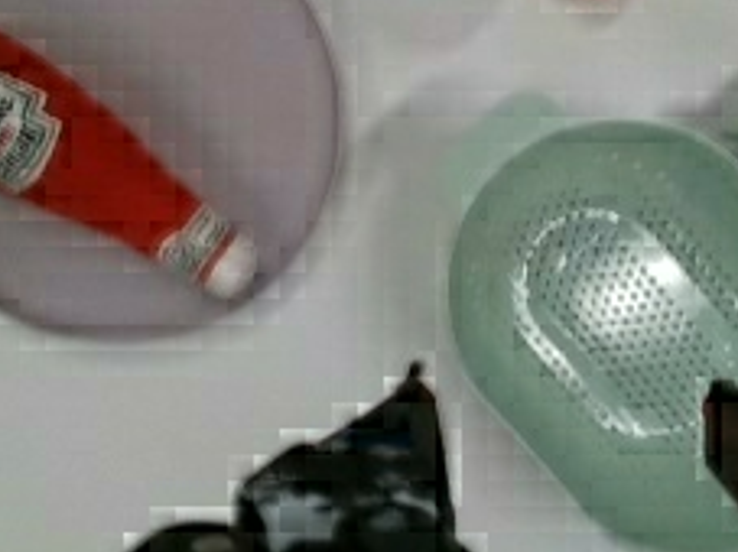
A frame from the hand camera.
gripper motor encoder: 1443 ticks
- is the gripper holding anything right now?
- No, there's nothing visible between the gripper's jaws.
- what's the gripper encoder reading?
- The gripper motor encoder reads 1443 ticks.
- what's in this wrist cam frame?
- A red ketchup bottle lies on a round greyish-purple plate beside a green strainer on a white surface, with dark gripper parts at the bottom and right edges.
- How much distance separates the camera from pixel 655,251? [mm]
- 536 mm
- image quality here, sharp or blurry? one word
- Blurry
